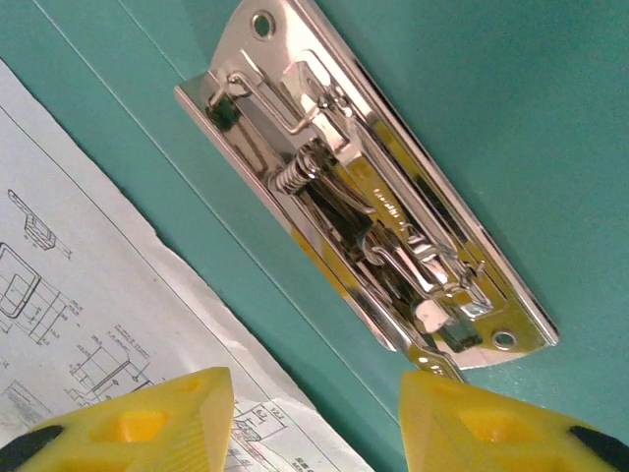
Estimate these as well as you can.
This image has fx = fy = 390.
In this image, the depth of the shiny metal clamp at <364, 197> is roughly 3 in.
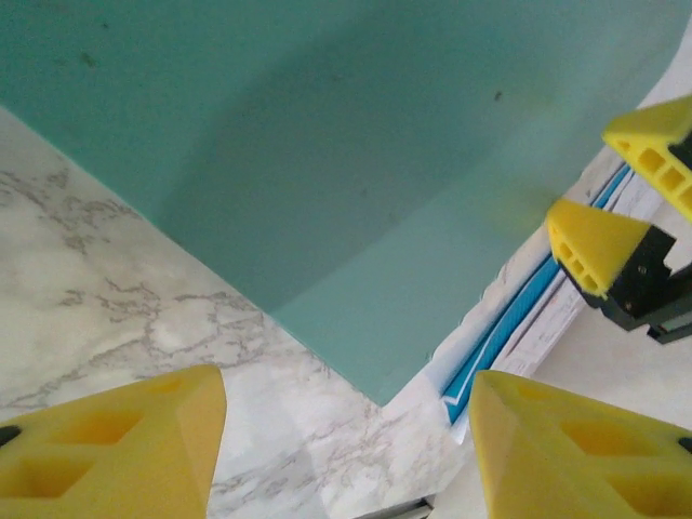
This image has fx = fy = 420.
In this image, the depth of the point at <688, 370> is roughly 24 in.
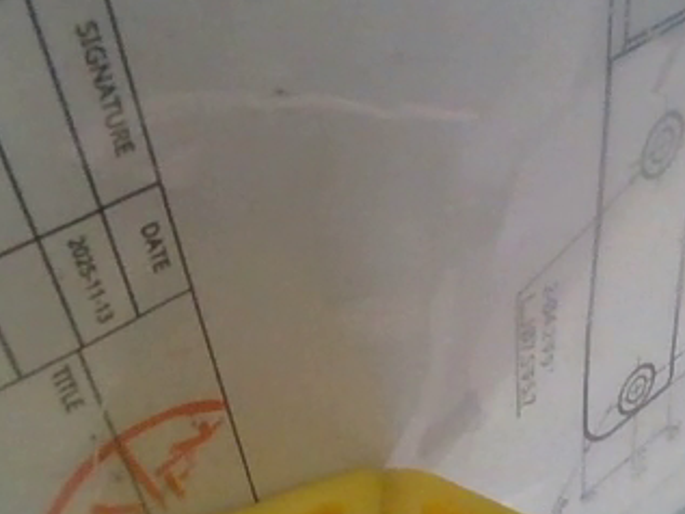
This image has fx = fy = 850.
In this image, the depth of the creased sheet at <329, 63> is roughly 3 in.
